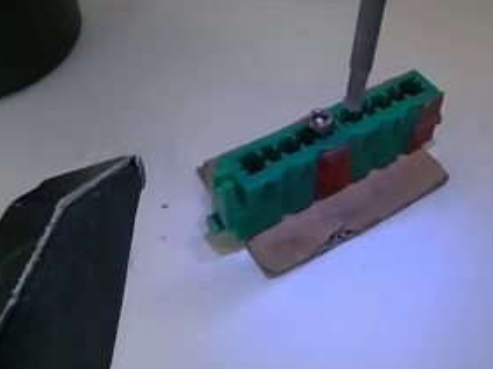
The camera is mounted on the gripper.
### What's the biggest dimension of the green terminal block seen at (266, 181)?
4.8 cm.

